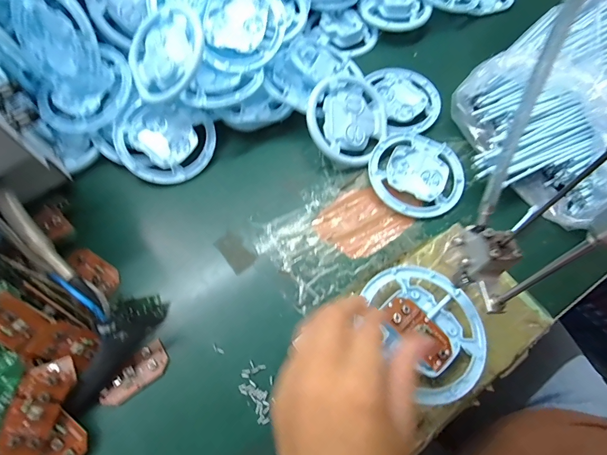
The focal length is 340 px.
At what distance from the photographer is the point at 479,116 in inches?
15.50

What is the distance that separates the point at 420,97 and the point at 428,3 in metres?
0.16

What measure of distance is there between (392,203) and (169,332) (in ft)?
0.84

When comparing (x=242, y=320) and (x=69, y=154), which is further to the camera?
(x=69, y=154)

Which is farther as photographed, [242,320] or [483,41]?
[483,41]

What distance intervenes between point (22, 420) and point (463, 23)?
0.68 meters

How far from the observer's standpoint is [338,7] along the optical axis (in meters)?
0.48

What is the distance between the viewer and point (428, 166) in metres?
0.39

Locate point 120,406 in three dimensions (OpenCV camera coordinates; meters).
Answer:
(-0.152, 0.148, 0.285)

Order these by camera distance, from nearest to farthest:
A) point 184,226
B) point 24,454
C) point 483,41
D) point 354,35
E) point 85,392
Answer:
point 24,454
point 85,392
point 184,226
point 354,35
point 483,41

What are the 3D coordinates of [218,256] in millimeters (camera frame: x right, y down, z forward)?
(-85, 29, 347)

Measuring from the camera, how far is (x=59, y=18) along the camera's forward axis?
0.33 meters

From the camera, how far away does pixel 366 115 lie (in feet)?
1.31

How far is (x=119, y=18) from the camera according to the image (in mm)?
380

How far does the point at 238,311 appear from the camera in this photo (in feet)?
1.06

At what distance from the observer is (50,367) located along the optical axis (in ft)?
0.88

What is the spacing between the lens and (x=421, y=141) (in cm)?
40.1

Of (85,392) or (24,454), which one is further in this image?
(85,392)

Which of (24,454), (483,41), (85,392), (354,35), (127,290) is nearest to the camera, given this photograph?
(24,454)

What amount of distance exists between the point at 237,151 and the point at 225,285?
166 mm

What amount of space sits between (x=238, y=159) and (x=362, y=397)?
31.0 cm

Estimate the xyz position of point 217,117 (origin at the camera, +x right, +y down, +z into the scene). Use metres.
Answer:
(-0.098, -0.125, 0.392)

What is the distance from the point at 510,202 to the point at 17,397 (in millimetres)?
476
